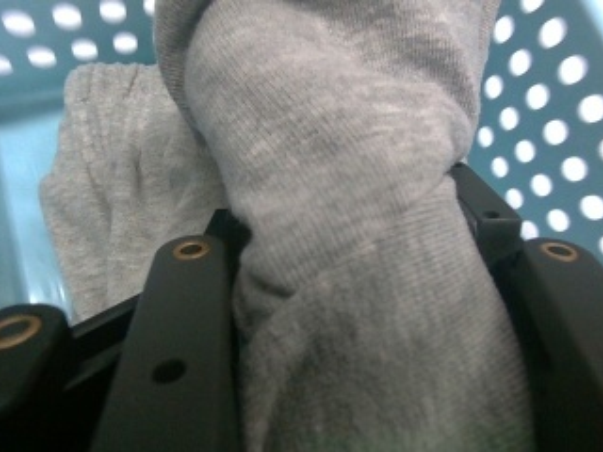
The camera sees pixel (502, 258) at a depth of 8.0 centimeters.
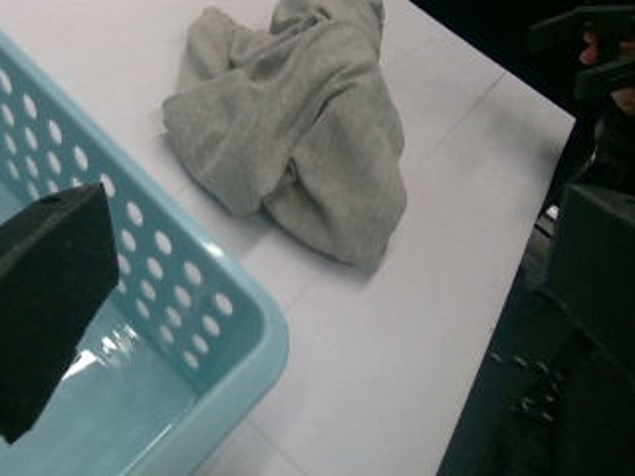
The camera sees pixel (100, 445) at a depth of 15.9 centimeters.
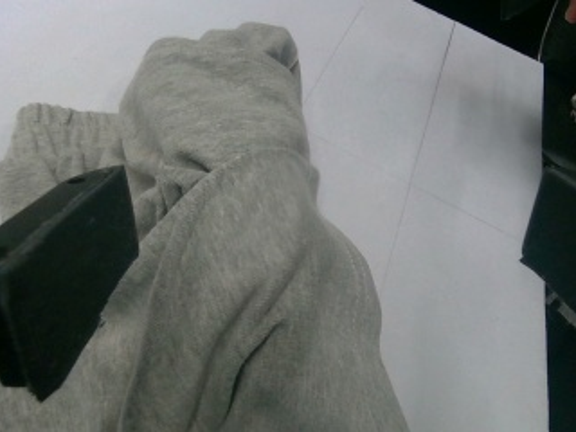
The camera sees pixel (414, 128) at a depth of 29.9 centimeters.
